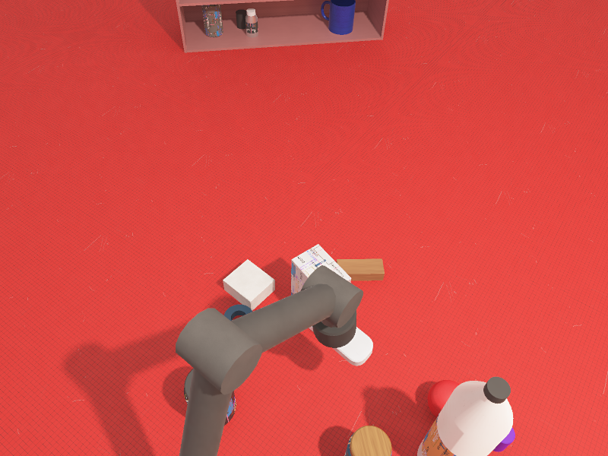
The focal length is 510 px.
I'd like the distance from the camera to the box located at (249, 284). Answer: The box located at (249, 284) has a depth from the camera of 1074 mm.
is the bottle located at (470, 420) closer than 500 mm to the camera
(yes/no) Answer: No.
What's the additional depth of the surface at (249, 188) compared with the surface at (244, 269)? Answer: The surface at (249, 188) is more remote from the camera than the surface at (244, 269) by 215 mm.
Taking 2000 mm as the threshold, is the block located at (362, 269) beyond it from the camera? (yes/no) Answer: No.
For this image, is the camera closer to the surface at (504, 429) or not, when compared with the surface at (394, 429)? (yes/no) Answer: Yes.
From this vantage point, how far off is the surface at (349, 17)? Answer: The camera's distance to the surface at (349, 17) comes out to 1772 mm.
